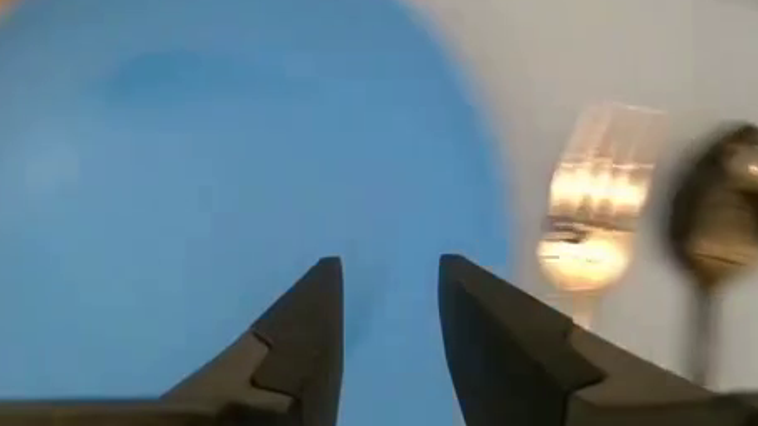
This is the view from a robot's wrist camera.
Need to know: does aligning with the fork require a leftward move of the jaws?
nope
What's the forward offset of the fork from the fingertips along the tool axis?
about 7.9 cm
